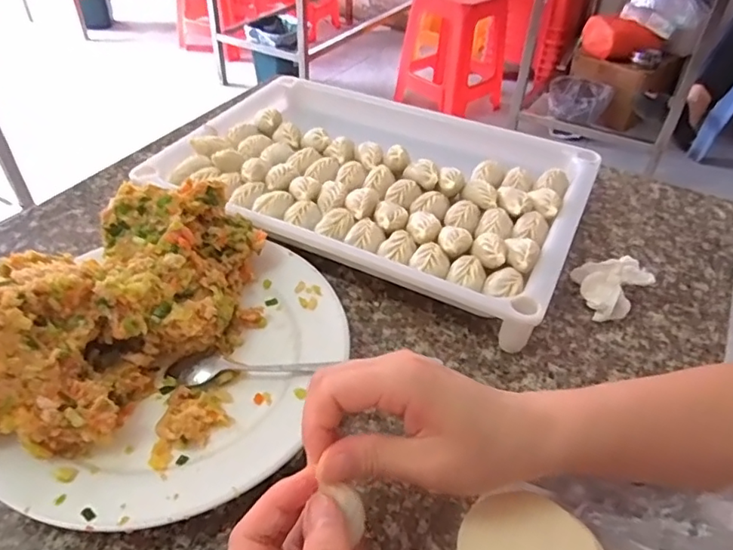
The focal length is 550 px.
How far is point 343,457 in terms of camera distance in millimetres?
249

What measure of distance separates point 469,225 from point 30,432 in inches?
13.81

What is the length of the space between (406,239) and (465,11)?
71.30 inches

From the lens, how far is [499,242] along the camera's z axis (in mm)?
432

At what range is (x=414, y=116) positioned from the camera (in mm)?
609

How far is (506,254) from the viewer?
17.04 inches

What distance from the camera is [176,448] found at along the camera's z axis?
334 mm

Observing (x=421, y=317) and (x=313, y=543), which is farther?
(x=421, y=317)

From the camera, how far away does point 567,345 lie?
0.422 metres

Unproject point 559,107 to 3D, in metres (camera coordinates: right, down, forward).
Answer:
(0.739, -0.640, 2.119)

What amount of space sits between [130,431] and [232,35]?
7.755 ft

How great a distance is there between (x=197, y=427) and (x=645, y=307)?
1.183 feet

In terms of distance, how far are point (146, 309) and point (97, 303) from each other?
0.094ft

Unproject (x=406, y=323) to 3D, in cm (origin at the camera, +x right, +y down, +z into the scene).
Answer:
(3.1, 3.8, 43.4)

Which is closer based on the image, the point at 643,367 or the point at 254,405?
the point at 254,405

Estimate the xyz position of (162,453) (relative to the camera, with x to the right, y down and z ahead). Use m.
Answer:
(-0.124, 0.108, 0.331)

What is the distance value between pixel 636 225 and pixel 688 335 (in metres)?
0.141

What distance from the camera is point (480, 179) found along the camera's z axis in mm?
506

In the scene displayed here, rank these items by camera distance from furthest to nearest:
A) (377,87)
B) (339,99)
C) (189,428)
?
(377,87) → (339,99) → (189,428)

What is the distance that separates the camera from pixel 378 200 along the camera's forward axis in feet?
1.572

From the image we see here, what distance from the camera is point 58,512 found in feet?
0.961

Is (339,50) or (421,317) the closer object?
(421,317)

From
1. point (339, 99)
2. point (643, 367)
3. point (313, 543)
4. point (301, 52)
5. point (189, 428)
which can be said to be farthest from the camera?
point (301, 52)
